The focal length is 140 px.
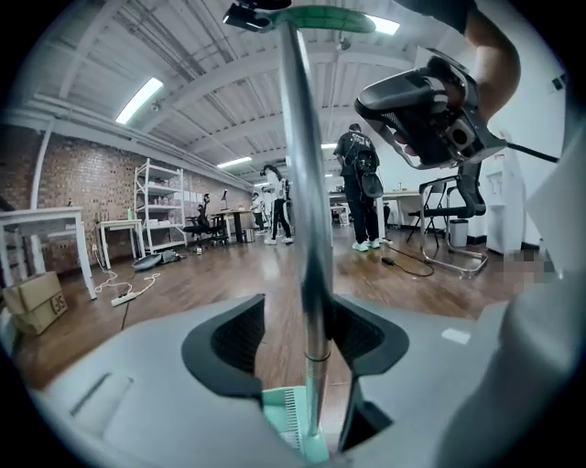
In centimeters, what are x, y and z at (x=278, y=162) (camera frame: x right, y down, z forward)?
(-63.9, -267.6, 500.1)

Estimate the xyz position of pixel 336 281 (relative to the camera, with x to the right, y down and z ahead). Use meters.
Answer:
(0.277, 0.344, 0.882)

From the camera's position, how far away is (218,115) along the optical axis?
234.3cm

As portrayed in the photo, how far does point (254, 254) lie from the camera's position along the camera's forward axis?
1851 mm

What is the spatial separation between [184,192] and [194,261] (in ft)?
10.025

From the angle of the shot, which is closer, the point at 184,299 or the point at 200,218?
the point at 184,299

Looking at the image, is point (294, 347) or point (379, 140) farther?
point (379, 140)

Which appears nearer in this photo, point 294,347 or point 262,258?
point 294,347

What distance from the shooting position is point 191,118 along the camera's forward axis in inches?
84.72

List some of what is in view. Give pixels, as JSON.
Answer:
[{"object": "office chair", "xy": [445, 212]}, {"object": "pan", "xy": [287, 411]}, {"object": "pole", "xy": [310, 228]}]

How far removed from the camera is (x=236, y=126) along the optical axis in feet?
9.192

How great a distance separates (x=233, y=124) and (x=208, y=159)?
2047mm

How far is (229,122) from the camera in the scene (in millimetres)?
2692

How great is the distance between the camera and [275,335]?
18.78 inches

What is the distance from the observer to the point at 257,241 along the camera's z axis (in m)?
3.012

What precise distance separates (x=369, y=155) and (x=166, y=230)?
445.9 cm

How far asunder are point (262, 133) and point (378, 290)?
4.462 m

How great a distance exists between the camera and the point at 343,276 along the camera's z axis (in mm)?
948
